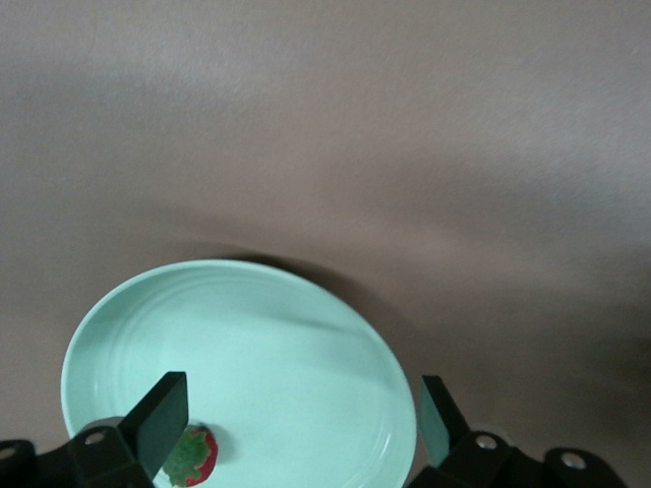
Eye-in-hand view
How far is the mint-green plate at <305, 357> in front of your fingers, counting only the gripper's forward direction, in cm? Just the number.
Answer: 6.0
